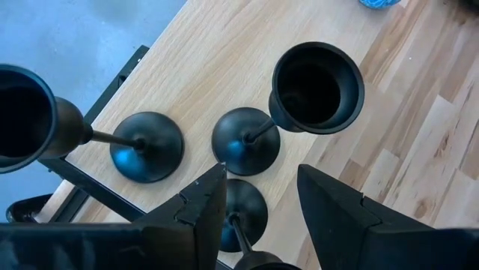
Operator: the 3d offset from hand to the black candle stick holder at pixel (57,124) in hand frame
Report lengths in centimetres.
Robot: 6.7 cm to the left; 3.4 cm up; 2.6 cm back
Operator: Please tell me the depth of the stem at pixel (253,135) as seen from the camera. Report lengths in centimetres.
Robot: 20.6 cm
